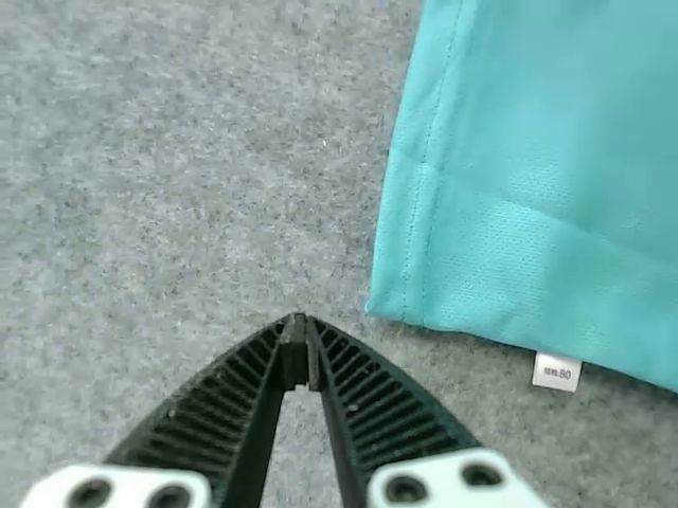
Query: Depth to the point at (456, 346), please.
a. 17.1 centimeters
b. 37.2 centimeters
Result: a. 17.1 centimeters
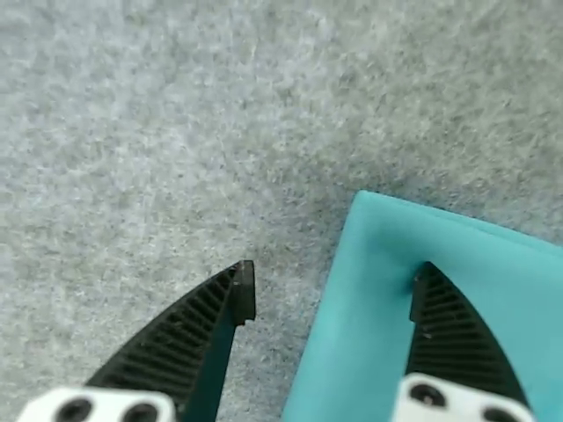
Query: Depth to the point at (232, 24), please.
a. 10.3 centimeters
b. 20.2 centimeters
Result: a. 10.3 centimeters
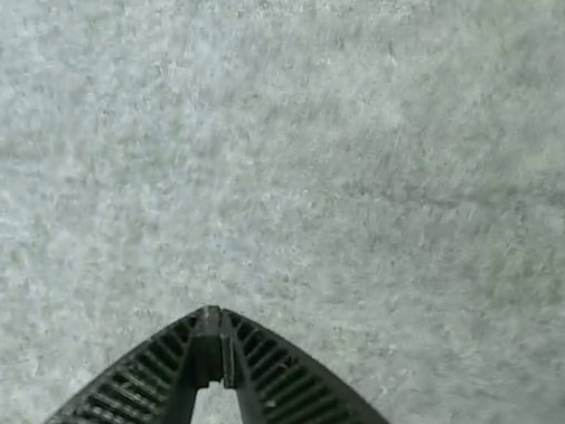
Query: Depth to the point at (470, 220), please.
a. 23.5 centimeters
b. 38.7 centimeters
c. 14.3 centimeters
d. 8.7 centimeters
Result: a. 23.5 centimeters
